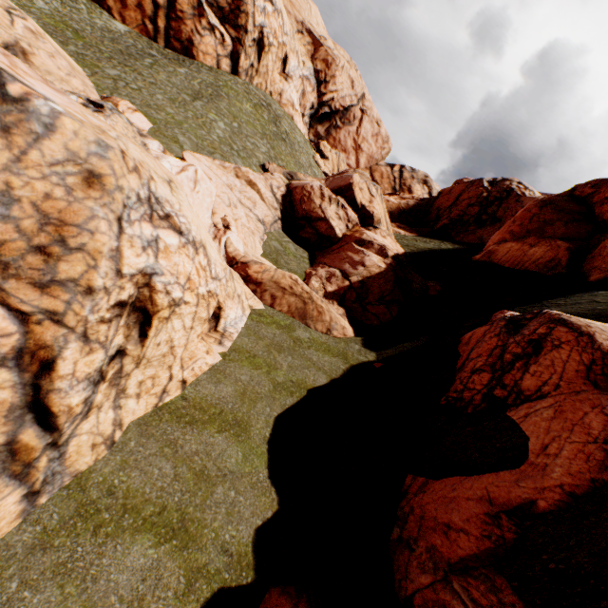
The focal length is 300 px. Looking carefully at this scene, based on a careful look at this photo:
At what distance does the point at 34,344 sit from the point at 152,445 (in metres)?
4.27

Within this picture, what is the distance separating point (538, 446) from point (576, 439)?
0.89 metres

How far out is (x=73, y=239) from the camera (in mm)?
6000

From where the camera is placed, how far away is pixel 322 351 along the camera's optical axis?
48.1 feet

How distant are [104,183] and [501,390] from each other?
41.6 ft

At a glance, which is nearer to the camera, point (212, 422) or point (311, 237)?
point (212, 422)

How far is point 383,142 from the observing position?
70625 millimetres

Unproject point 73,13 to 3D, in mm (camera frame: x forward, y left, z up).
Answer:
(27734, 21017, 26478)

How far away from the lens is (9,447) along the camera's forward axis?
571 centimetres

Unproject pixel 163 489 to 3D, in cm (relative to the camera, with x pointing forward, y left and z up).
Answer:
(762, 351, -466)

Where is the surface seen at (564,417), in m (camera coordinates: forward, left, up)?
(8.34, -7.16, -3.12)

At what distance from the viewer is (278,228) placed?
2423 centimetres

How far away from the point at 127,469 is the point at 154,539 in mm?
1749

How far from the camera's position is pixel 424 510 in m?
8.45

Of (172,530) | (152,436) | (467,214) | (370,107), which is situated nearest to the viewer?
(172,530)

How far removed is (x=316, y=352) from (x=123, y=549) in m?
9.55

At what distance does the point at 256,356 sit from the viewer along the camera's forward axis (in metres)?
12.6

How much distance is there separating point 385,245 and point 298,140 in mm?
29279

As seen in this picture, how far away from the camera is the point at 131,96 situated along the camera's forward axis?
22.5m

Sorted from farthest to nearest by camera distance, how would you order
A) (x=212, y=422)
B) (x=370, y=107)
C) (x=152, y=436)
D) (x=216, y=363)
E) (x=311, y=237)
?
1. (x=370, y=107)
2. (x=311, y=237)
3. (x=216, y=363)
4. (x=212, y=422)
5. (x=152, y=436)

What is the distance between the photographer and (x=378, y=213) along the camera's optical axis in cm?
2852

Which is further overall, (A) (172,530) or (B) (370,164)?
(B) (370,164)

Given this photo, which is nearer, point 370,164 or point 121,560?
point 121,560
